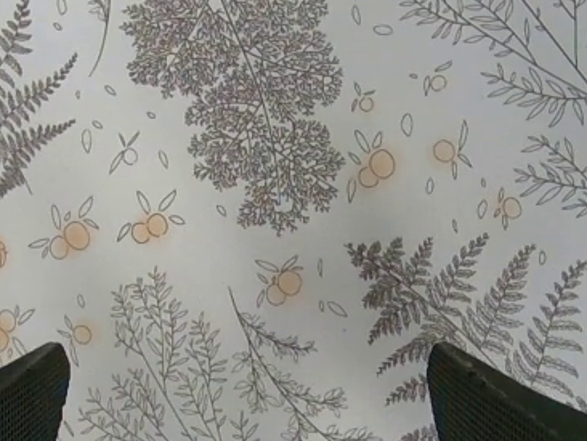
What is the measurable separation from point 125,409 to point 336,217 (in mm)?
122

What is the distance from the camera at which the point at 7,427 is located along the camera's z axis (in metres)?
0.107

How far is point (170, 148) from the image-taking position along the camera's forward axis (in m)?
0.265

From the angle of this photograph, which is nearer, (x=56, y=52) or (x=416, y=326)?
(x=416, y=326)

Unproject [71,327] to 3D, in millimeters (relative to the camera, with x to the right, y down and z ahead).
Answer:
(-97, 47, 267)

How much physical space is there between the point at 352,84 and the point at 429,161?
0.043m

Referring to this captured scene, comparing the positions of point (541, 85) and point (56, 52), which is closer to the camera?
point (541, 85)

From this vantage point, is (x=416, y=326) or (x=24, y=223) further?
(x=24, y=223)

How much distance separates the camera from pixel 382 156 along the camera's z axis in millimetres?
255

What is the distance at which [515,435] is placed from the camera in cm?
10.0

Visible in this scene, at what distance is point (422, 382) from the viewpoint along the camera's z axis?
0.250 m

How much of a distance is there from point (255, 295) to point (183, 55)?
0.342 ft

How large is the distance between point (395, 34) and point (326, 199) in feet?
0.229

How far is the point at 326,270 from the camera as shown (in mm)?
256

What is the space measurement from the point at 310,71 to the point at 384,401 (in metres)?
0.136

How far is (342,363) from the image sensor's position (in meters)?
0.253

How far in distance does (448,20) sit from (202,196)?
0.119 m

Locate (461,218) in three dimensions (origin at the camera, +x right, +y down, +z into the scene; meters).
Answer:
(0.065, 0.000, 0.251)

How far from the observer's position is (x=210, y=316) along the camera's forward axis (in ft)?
0.853

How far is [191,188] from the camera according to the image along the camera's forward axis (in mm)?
263

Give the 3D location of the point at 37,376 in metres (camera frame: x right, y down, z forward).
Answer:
(-0.052, 0.031, 0.122)
